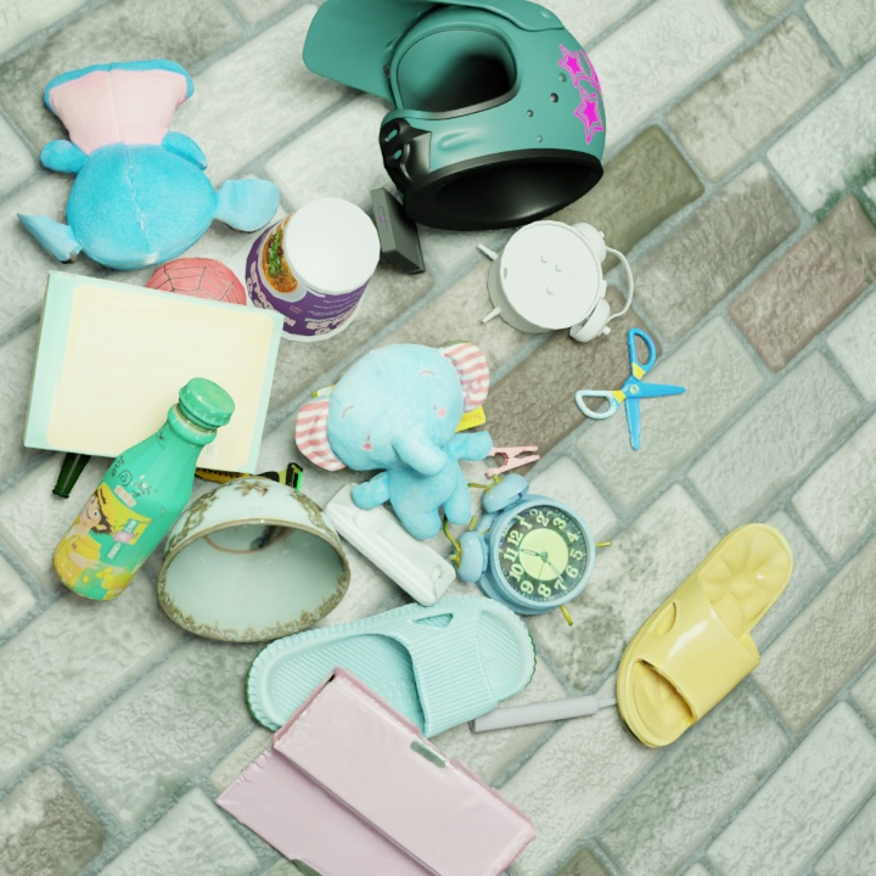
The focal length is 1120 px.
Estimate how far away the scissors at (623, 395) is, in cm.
113.7
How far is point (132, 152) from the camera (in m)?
0.92
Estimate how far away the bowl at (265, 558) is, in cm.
95.4
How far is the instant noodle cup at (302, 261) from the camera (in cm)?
99.0
